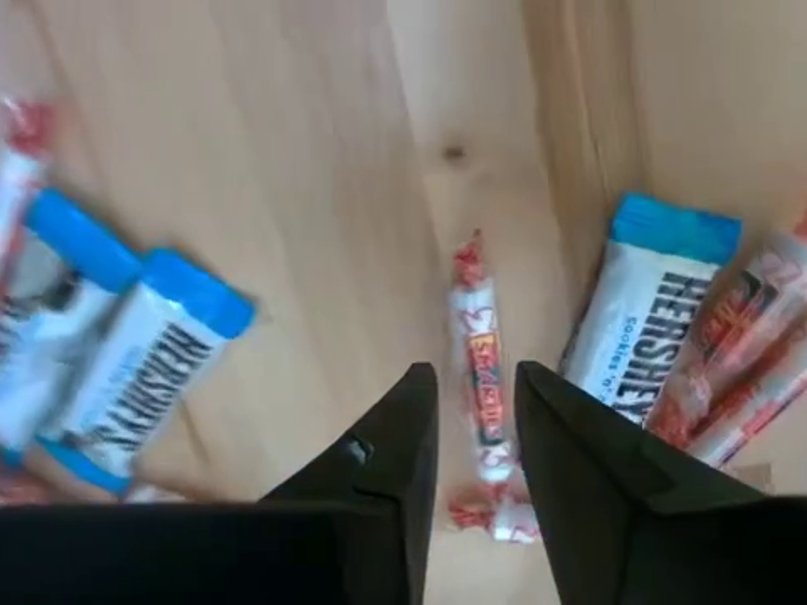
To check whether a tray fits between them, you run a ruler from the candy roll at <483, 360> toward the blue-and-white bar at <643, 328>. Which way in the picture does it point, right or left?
Right.

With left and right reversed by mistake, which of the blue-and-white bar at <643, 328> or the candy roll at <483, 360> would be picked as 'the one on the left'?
The blue-and-white bar.

